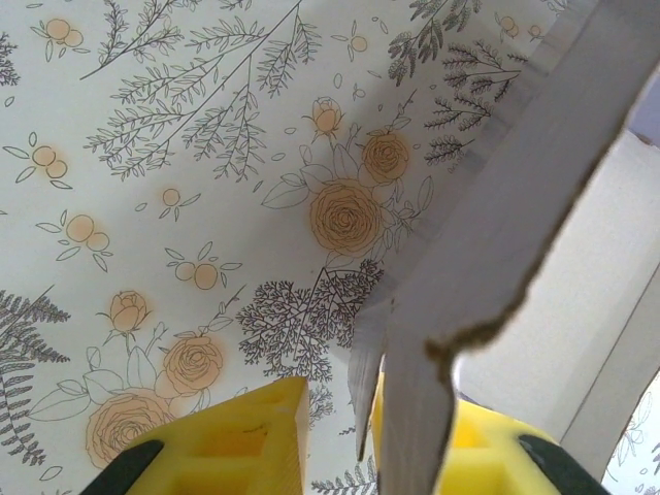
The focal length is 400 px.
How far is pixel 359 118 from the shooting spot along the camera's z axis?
0.727 ft

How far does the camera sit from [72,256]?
7.32 inches

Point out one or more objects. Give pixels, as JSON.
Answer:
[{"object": "box", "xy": [536, 155]}]

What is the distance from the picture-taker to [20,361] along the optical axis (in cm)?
17.9

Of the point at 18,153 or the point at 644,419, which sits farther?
the point at 644,419

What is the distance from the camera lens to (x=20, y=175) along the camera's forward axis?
18.3 centimetres

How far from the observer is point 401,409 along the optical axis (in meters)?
0.07

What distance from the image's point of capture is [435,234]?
9.02 inches

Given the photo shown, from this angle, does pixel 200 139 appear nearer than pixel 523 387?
Yes

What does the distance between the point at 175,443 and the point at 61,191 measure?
0.558 feet

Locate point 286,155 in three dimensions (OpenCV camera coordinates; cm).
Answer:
(-2.5, -4.9, 21.1)

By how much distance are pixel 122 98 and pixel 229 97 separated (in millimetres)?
51

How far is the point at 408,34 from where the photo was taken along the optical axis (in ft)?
0.76

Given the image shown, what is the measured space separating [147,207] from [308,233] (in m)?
0.08

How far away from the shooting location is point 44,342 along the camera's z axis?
0.18 m

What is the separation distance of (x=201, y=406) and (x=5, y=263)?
0.363 feet

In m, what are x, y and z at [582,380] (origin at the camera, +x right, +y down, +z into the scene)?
(0.151, 0.080, 0.242)
